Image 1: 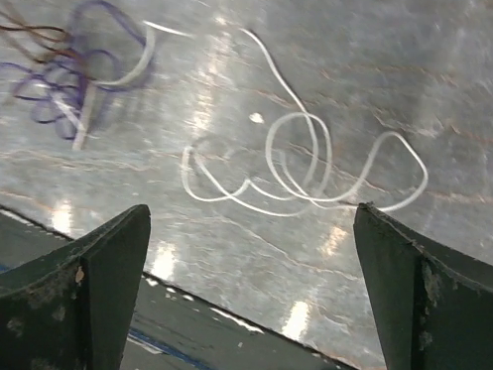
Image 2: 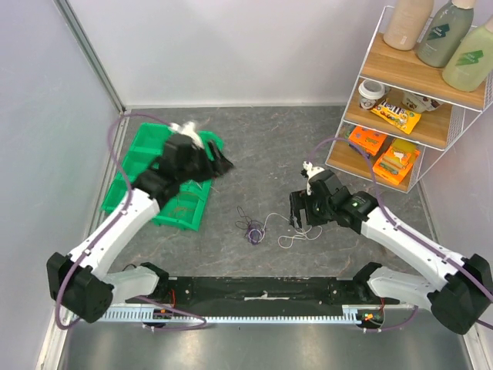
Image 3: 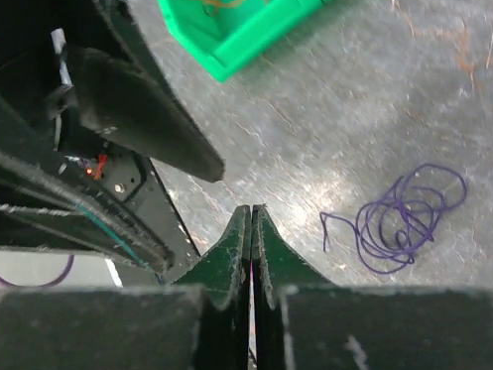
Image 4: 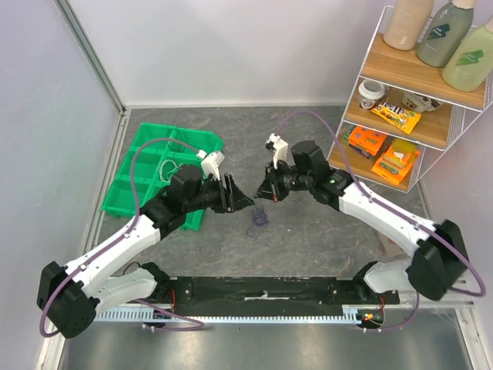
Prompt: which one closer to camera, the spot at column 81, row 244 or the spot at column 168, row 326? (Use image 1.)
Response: Should be the spot at column 81, row 244.

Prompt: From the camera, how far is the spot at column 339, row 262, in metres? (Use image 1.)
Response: It's 0.262m away.

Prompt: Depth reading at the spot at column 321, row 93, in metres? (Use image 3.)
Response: Close to 0.343m.

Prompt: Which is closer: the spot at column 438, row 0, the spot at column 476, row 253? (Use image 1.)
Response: The spot at column 438, row 0 is nearer the lens.

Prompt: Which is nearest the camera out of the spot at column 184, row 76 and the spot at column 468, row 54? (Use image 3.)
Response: Closer: the spot at column 468, row 54

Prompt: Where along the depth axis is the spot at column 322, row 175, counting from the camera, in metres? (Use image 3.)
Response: It's roughly 0.339m from the lens.

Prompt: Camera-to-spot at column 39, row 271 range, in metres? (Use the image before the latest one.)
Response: Approximately 0.572m.

